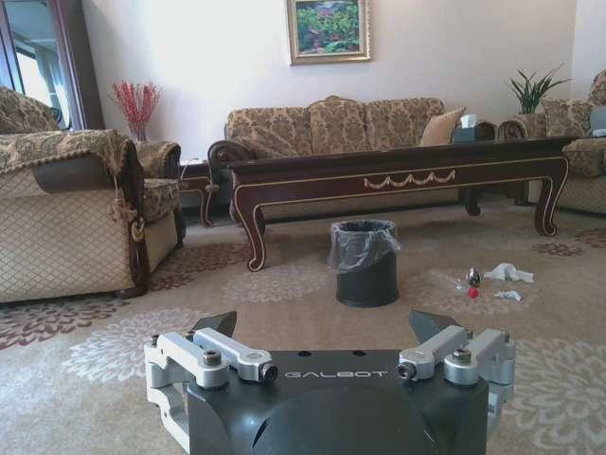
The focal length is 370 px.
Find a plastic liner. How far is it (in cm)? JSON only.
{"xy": [361, 241], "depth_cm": 120.8}
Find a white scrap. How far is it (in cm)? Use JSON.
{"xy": [506, 270], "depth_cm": 139.0}
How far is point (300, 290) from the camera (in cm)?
146.1
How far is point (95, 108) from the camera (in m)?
3.23
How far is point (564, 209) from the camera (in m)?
2.50
